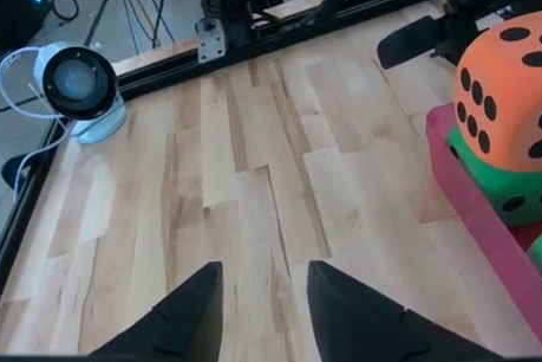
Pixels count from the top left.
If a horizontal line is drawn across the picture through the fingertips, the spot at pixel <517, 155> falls above it.
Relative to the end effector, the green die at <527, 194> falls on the right.
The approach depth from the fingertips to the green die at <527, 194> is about 17 cm.
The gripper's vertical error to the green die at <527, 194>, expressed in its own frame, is 3 cm down.
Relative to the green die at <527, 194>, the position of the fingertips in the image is lower.
